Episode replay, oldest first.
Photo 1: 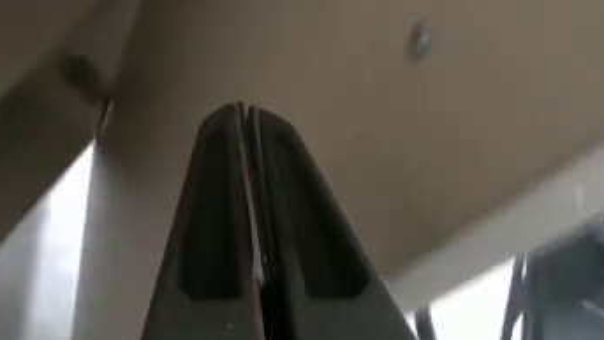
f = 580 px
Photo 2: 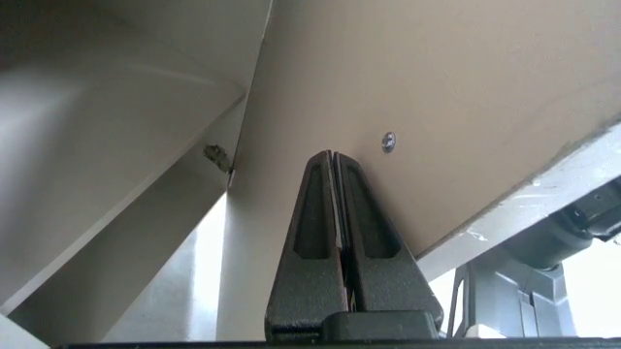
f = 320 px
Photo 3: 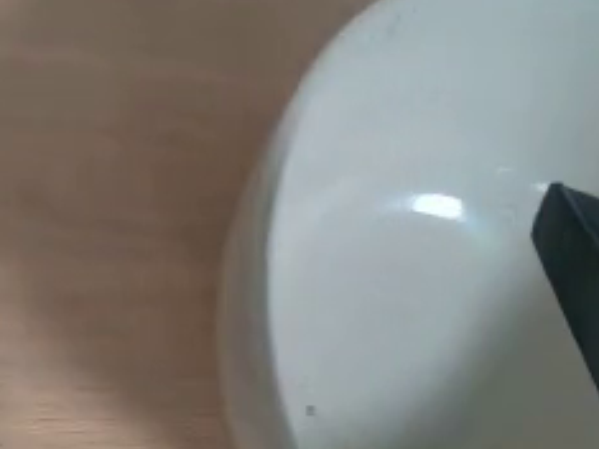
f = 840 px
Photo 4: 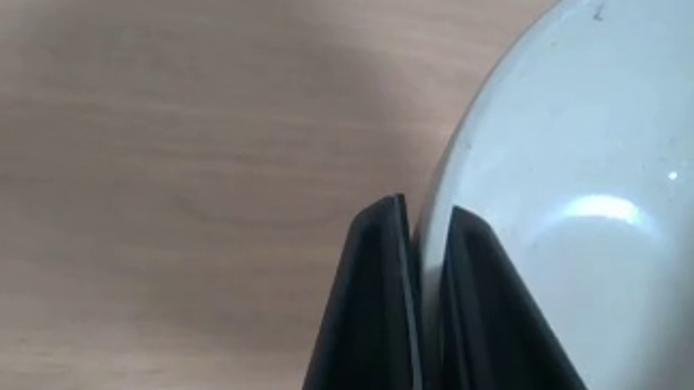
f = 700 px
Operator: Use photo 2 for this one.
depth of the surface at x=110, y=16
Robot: 44.2 centimeters.
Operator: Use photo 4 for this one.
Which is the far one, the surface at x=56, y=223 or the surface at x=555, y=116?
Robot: The surface at x=56, y=223.
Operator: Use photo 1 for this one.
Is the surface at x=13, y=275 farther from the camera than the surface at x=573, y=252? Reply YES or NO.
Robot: YES.
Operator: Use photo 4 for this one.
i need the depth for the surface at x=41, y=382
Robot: 17.6 centimeters.
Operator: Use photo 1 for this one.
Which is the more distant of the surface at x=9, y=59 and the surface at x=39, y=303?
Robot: The surface at x=39, y=303.
